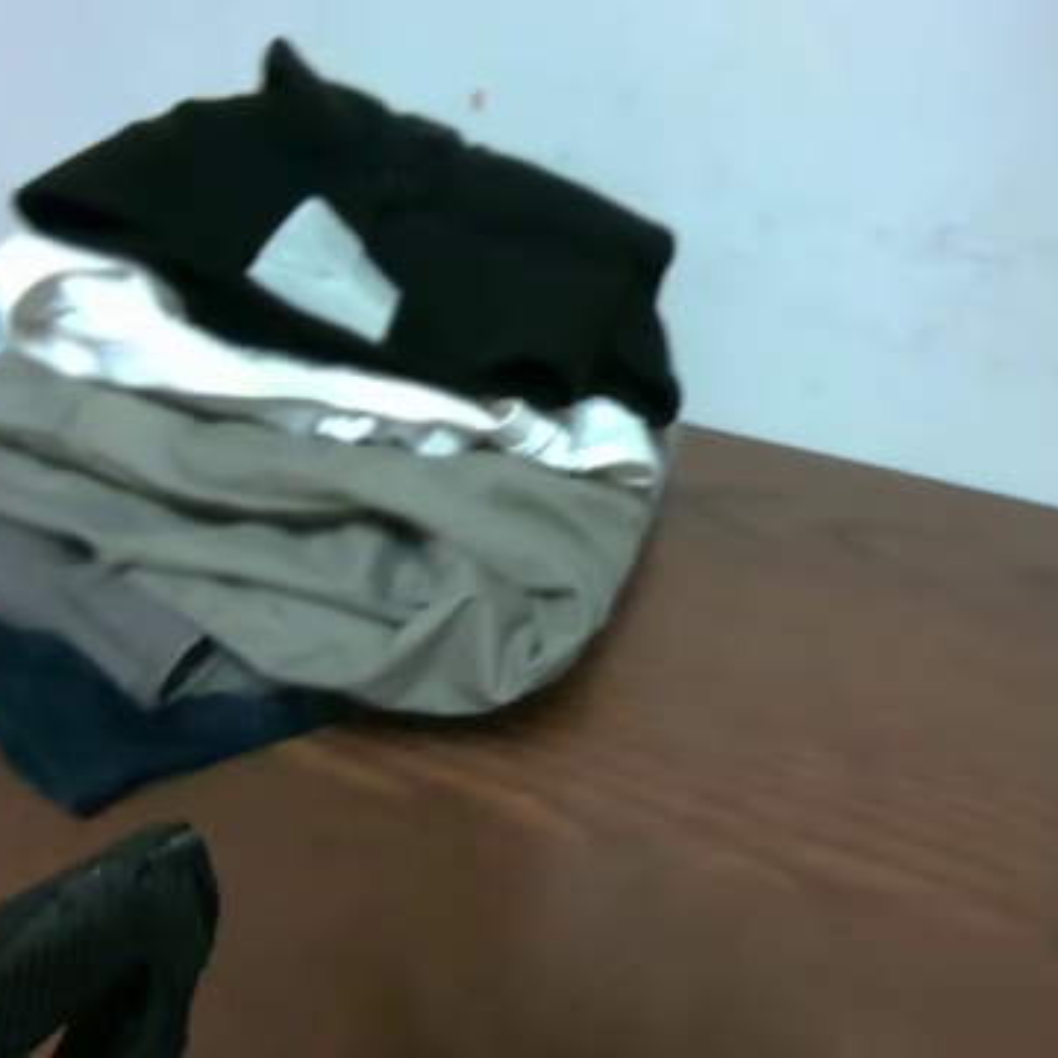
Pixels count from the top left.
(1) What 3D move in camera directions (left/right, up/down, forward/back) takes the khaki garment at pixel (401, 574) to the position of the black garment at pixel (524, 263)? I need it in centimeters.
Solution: Right by 2.6 cm / up by 12.2 cm / forward by 8.4 cm.
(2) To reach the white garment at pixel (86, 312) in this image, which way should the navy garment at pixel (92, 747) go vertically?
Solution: Up.
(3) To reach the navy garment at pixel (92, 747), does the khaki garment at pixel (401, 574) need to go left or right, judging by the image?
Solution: Left.
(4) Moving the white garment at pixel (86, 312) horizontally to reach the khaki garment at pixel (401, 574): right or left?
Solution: Right.
